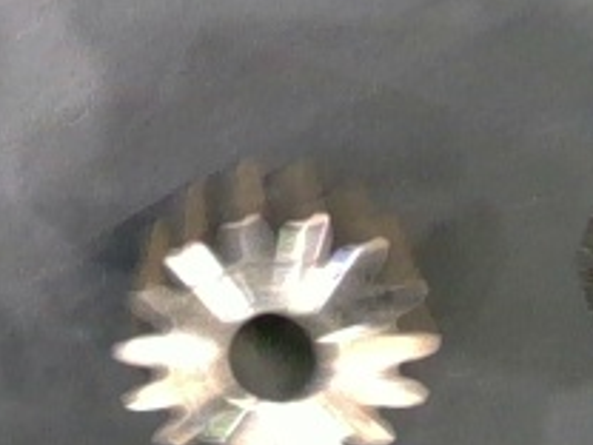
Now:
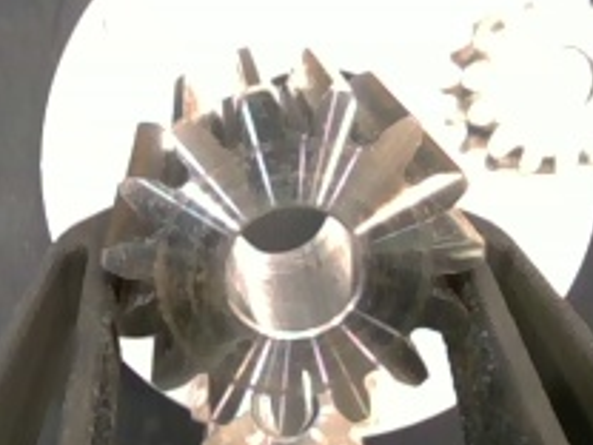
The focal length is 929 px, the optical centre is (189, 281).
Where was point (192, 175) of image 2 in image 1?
moved
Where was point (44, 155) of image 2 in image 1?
out of view
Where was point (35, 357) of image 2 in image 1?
on the gripper
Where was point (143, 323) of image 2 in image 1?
on the gripper
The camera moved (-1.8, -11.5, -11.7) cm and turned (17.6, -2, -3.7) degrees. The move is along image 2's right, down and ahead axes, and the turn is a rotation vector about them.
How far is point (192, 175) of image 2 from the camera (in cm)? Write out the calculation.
Match in image 1: it moved, so can't triangulate
Estimated depth ~ 10.2 cm
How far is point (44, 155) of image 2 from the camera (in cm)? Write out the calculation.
Match in image 1: out of view, so can't triangulate
Estimated depth ~ 23.2 cm
